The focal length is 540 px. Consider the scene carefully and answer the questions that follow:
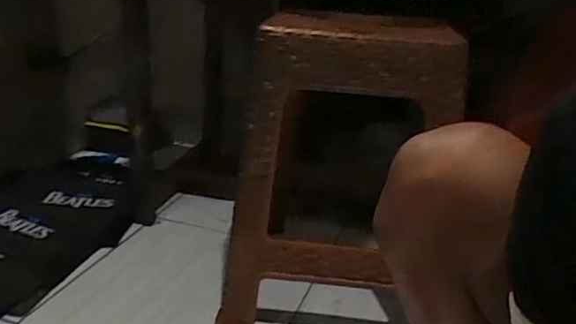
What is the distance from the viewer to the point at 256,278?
2.652ft

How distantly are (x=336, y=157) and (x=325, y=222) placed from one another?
0.189 m

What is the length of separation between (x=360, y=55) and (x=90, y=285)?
62.6 cm

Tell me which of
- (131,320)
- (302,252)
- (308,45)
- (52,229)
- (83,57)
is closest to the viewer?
(308,45)

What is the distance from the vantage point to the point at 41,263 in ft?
3.494

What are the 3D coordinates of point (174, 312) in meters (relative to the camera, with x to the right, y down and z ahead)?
(-0.197, 0.262, 0.937)

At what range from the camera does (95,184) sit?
1.415 metres

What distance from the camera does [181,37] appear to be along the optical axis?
1435mm

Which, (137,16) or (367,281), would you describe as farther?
(137,16)

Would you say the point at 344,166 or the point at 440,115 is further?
the point at 344,166

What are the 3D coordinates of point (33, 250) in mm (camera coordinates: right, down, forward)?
(-511, 177, 1088)

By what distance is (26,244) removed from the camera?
1096 millimetres

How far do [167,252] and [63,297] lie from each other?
0.224 meters

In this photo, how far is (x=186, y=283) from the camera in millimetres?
1024

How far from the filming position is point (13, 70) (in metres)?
1.546

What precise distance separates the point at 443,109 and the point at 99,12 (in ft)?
3.557

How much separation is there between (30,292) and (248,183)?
0.514 m

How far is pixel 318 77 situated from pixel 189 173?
87.7cm

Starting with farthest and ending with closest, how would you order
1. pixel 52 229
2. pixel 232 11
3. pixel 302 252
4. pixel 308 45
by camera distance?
pixel 232 11, pixel 52 229, pixel 302 252, pixel 308 45

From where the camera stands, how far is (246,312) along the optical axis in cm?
83.6

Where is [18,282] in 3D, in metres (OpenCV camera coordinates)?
(-0.493, 0.222, 0.994)

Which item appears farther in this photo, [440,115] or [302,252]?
[302,252]

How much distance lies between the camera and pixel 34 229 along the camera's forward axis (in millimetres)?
1143
